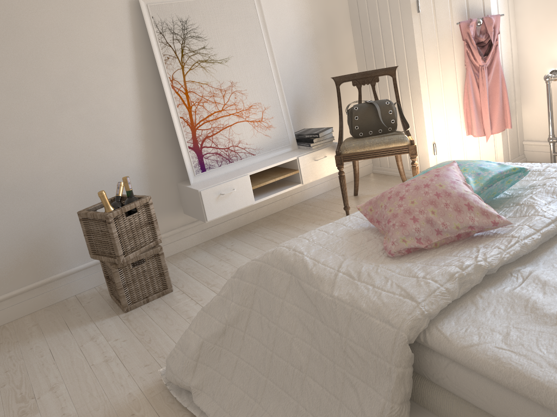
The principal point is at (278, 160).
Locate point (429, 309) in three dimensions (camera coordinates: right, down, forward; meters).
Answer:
(0.35, 0.34, 1.11)

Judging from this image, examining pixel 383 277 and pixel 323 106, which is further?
pixel 323 106

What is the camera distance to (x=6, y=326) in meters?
2.57

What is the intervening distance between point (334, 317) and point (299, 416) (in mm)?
315

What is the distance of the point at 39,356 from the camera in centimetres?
221

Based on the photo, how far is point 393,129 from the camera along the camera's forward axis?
3.19 meters

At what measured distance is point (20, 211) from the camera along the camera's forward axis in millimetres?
2610

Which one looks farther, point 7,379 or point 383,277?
point 7,379

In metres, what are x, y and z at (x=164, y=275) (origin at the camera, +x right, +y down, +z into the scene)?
(-0.61, 0.62, 2.57)

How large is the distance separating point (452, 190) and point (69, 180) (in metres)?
2.14

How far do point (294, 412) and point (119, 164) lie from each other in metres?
1.96

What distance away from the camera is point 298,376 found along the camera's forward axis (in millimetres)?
1375

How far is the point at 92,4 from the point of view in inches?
107

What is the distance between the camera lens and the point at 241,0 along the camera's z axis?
3.22 m

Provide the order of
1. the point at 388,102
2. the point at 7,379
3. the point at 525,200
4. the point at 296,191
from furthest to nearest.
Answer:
the point at 296,191
the point at 388,102
the point at 7,379
the point at 525,200

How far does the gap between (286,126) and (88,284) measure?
5.33 feet

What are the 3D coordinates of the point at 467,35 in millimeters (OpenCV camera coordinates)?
(1278, -848, 3246)

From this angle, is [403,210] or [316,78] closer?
[403,210]

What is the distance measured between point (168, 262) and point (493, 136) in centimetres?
242

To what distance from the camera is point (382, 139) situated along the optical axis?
10.2 ft

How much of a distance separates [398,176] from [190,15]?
79.6 inches

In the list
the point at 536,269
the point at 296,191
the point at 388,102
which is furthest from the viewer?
the point at 296,191

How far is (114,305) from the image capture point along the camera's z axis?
8.43 ft
